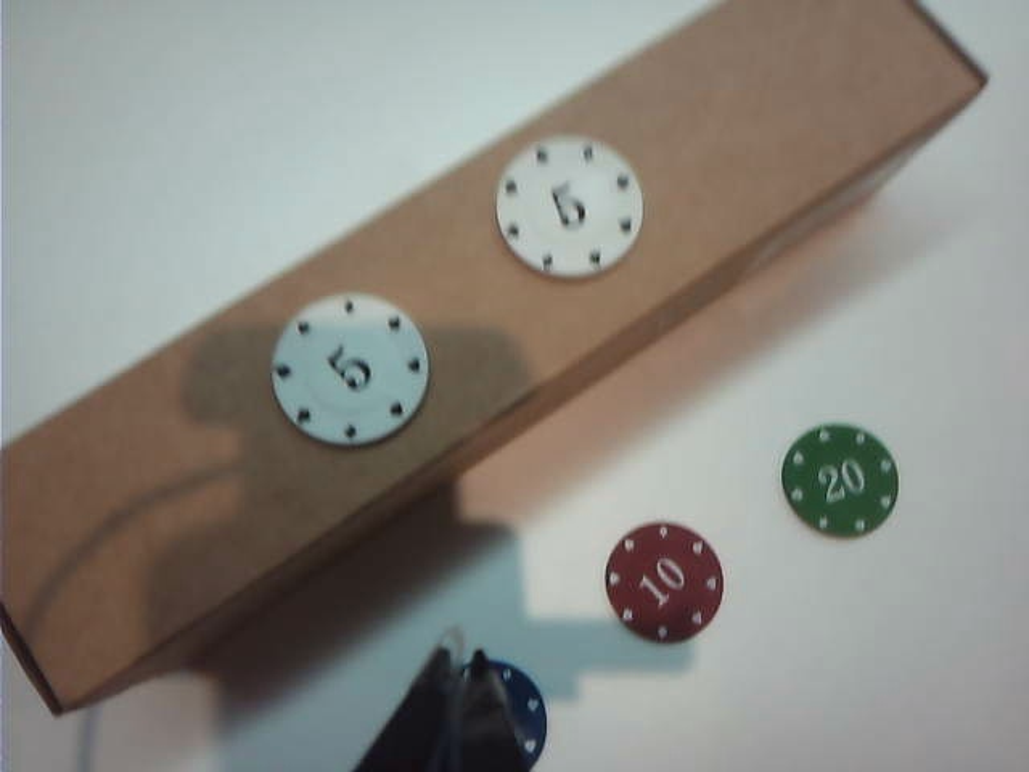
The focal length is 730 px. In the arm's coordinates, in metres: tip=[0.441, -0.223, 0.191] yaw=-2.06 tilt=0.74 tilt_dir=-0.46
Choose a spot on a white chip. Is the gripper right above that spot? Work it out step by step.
White chip: at (351, 357)
Spot straight below the gripper: (506, 608)
Error right in the picture ≈ -0.038 m
Error up in the picture ≈ 0.063 m
Picture right, in the arm's axes = (cos(yaw), sin(yaw)) = (cos(-2.06), sin(-2.06)) = (-0.470, -0.883)
Picture up, in the arm's axes = (-sin(yaw), cos(yaw)) = (0.883, -0.470)
Move = error right × picture right + error up × picture up = -0.038 × (-0.470, -0.883) + 0.063 × (0.883, -0.470) = (0.073, 0.004) m
New position = tip + move = (0.441, -0.223) + (0.073, 0.004) = (0.514, -0.219) m
Distance to move = √(0.073² + 0.004²) = 0.073 m
Lined up (within 0.02 m)? 0.073 ≥ 0.02, so no
